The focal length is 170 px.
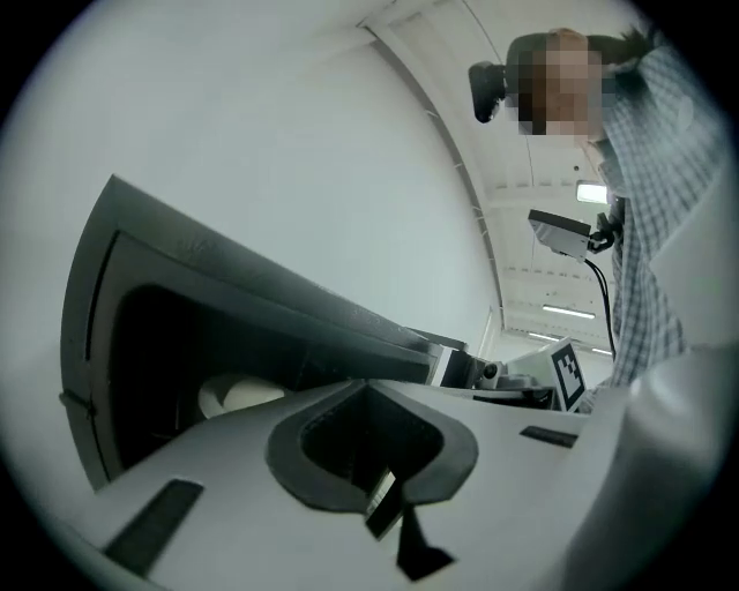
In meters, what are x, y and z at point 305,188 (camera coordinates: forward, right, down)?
(0.456, -0.194, -0.319)

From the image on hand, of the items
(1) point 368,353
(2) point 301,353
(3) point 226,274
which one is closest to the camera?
(3) point 226,274

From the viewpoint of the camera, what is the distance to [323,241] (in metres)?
0.53

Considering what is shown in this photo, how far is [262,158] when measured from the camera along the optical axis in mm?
353

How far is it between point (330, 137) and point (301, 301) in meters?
0.67

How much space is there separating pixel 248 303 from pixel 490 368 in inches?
9.07

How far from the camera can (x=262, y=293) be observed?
72 millimetres

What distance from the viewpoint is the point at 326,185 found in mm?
498

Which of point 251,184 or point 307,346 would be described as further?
point 251,184

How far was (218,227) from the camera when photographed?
0.32 m

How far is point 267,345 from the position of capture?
7.9 centimetres

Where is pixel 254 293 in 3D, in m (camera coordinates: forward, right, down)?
(0.070, -0.052, -0.001)

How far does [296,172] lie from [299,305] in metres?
0.53

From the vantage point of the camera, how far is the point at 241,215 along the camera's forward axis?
1.162ft

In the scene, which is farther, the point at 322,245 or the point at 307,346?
the point at 322,245

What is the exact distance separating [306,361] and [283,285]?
0.05m

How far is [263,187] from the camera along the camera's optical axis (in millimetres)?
376
